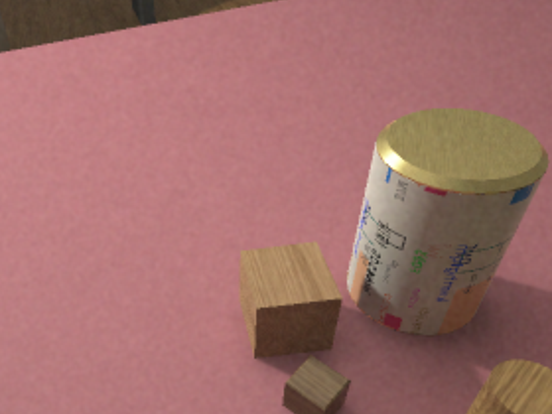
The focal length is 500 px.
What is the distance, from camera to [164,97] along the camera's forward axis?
0.556 meters

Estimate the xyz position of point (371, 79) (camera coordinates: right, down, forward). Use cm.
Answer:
(8.9, -13.3, 58.8)

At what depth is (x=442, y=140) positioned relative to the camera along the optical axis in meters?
0.279

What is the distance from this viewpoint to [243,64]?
624mm

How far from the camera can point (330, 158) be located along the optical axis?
1.531ft

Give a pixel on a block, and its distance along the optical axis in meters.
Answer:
(288,300), 0.274 meters

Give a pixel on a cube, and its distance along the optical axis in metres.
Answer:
(316, 393), 0.256 metres

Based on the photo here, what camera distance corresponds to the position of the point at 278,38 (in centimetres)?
68.4

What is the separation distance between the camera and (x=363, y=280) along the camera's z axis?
1.034ft

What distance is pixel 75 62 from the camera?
636 millimetres

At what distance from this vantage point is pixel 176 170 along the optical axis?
44.6cm
